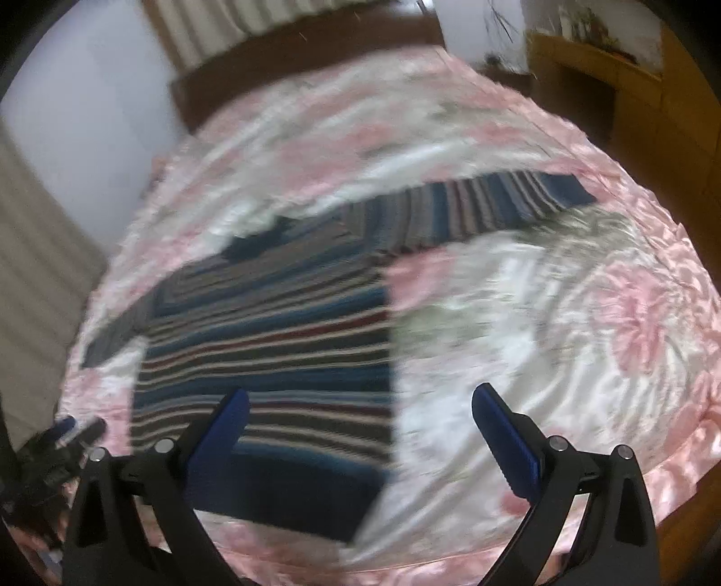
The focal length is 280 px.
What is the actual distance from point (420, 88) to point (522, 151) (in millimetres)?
623

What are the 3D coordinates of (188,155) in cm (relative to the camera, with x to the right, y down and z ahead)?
(-89.0, -78.4, 107.8)

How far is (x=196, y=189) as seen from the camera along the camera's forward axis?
0.852 m

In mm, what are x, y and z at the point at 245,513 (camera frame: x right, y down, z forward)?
(-145, 263, 257)

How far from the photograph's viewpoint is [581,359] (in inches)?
9.17

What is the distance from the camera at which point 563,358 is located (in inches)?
9.58

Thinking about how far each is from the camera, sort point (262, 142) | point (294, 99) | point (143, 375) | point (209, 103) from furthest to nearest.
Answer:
point (209, 103) > point (294, 99) > point (262, 142) > point (143, 375)

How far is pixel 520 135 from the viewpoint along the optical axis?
1.605ft

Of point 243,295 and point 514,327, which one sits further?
point 243,295

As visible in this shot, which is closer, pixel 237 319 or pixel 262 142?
pixel 237 319

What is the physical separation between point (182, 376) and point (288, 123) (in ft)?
3.333

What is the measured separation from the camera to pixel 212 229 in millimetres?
646

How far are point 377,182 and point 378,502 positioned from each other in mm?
546

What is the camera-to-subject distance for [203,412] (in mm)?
340

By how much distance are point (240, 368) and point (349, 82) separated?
1.341 meters

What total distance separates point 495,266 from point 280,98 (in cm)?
137.6

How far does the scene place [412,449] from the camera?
257mm

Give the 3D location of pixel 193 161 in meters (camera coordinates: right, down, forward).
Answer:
(-0.805, -0.705, 1.027)

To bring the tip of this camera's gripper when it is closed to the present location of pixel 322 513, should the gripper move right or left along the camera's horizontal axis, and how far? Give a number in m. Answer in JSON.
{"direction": "left", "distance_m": 0.043}

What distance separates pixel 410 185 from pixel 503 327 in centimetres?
32.7

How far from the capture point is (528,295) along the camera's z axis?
0.298 metres

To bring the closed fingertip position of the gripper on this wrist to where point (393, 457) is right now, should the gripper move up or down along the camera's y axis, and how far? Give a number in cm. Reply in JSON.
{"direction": "down", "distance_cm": 12.0}

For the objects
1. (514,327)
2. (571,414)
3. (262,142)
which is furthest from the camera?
(262,142)

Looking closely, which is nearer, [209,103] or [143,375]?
[143,375]

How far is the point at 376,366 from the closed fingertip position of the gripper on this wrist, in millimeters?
186

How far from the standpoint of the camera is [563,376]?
0.770ft

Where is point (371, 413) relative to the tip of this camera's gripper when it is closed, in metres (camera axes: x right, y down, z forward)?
(0.011, 0.079, 0.157)
